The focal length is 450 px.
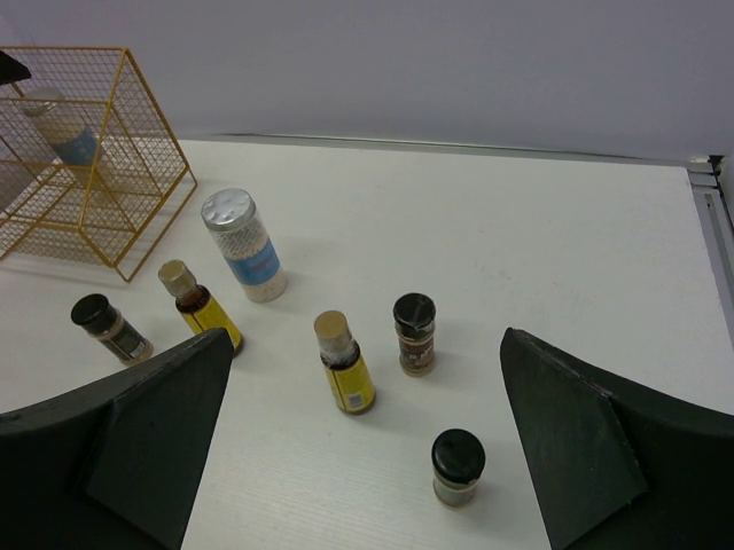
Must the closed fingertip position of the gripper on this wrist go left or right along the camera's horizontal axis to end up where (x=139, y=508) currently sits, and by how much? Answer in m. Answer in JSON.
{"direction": "left", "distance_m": 0.045}

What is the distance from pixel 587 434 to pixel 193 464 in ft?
0.312

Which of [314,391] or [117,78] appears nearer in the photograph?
[314,391]

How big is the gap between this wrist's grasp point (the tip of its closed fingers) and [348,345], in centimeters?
24.0

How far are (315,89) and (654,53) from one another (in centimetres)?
48.6

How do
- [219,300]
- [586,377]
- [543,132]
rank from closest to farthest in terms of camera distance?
[586,377], [219,300], [543,132]

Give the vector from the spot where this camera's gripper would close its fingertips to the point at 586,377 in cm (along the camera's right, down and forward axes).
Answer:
(4.8, 0.2, -5.3)

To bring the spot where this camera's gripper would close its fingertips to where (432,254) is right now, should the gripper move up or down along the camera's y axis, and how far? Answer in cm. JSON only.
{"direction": "up", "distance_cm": 4.5}

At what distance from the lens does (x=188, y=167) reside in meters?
0.768

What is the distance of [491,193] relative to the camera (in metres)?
0.658

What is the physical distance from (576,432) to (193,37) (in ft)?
2.685

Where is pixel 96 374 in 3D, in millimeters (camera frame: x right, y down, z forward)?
(-328, 124, 552)

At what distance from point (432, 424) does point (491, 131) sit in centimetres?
48.7

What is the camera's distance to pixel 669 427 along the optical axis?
6.6cm

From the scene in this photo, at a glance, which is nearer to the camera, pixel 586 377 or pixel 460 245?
pixel 586 377

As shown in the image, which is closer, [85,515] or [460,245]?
[85,515]

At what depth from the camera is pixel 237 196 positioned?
0.495 m

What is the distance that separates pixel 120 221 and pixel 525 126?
66.0 centimetres

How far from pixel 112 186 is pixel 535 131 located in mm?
694

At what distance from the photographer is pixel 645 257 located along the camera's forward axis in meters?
0.555

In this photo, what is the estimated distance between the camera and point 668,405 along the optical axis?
0.081m

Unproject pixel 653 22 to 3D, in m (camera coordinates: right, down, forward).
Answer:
(0.357, -0.309, 0.549)

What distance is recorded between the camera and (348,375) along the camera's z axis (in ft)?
1.349

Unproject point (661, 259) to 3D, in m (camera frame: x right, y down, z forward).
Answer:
(0.366, -0.017, 0.549)

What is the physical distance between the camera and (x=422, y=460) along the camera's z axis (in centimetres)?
44.1

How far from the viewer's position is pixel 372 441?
1.505 ft

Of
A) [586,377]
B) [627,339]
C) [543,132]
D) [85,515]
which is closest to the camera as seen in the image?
[85,515]
